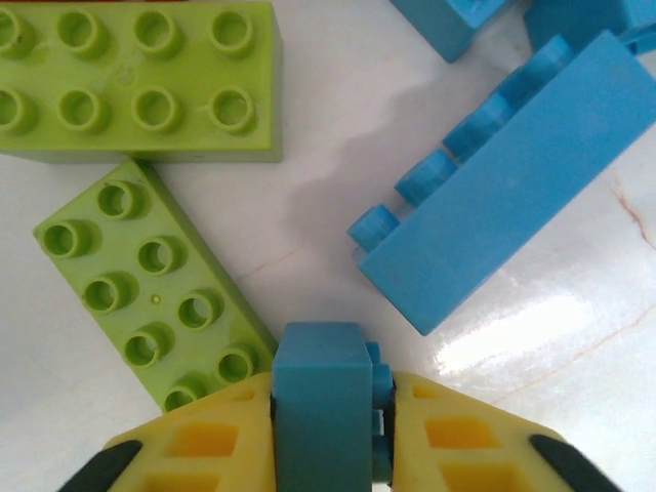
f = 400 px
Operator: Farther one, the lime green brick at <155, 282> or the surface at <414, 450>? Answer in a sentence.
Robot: The farther one is the lime green brick at <155, 282>.
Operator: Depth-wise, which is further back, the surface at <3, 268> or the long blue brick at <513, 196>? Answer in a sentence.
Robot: The surface at <3, 268> is farther.
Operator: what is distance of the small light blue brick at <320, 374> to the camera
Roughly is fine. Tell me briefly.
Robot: 7 cm or so.
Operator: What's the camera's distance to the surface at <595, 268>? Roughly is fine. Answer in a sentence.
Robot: It's 10 cm away.
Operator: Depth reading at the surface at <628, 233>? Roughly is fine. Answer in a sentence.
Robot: It's roughly 10 cm from the lens.
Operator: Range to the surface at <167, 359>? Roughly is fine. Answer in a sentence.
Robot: The surface at <167, 359> sits about 10 cm away.
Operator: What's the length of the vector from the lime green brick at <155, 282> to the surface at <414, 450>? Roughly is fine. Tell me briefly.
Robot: Roughly 7 cm in a straight line.
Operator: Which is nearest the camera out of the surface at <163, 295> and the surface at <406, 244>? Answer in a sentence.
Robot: That would be the surface at <406, 244>.
